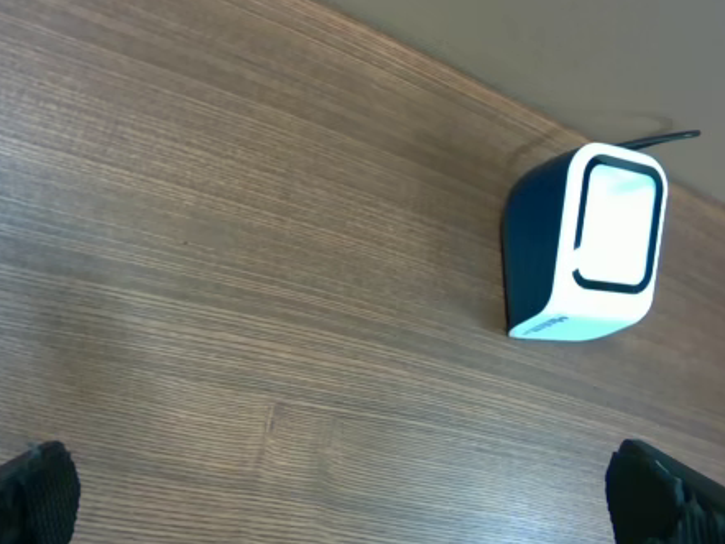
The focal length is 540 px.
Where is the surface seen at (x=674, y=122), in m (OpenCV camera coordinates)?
(0.260, -0.124, 0.452)

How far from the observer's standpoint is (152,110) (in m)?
0.319

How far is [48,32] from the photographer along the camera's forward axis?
305 mm

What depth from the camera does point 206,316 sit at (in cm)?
30.0

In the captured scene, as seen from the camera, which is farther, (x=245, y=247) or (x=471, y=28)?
(x=471, y=28)

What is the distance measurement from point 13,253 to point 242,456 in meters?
0.160

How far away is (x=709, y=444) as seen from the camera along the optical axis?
1.462 ft

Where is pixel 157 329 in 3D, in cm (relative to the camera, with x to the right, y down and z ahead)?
(-11.3, 3.2, 28.7)

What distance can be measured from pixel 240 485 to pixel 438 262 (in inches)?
7.66

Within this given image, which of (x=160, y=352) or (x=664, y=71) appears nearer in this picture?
(x=160, y=352)

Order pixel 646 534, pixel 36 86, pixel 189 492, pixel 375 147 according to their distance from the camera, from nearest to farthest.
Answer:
pixel 646 534 → pixel 189 492 → pixel 36 86 → pixel 375 147

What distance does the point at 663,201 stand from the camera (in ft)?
1.192

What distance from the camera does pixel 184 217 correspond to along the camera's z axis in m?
0.310

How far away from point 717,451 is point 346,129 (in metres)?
0.402

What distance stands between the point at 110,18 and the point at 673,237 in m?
0.489

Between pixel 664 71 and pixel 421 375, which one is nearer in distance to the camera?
pixel 421 375

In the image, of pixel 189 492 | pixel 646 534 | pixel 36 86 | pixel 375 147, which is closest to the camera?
pixel 646 534

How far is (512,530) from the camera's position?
346 millimetres

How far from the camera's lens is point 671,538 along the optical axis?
0.079 meters

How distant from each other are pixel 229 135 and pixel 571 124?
305mm

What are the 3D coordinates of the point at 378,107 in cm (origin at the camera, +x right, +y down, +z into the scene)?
(1.2, -12.0, 39.2)

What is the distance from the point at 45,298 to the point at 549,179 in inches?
12.06

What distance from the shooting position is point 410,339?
352mm
